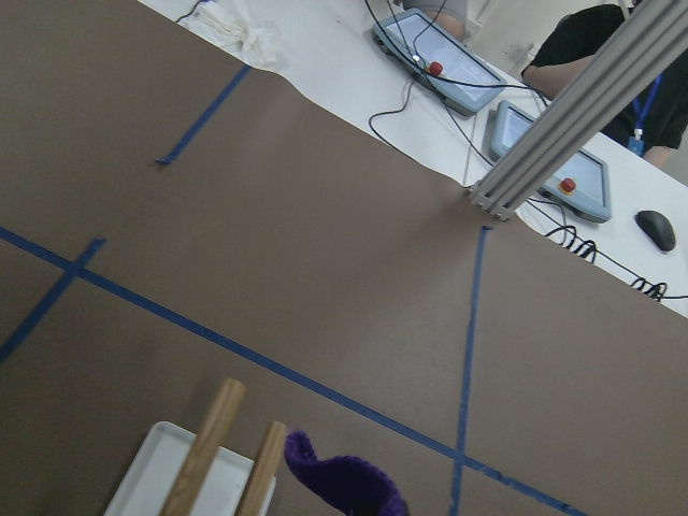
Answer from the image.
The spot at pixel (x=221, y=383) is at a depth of 43 cm.
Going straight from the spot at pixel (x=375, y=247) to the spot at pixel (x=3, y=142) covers 39 cm.
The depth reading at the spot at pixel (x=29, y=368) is 38 cm.
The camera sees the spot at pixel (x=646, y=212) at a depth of 99 cm.
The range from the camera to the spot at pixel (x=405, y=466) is 44 cm.
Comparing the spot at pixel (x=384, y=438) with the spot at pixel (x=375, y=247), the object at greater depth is the spot at pixel (x=375, y=247).
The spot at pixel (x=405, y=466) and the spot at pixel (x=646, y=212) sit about 82 cm from each other.
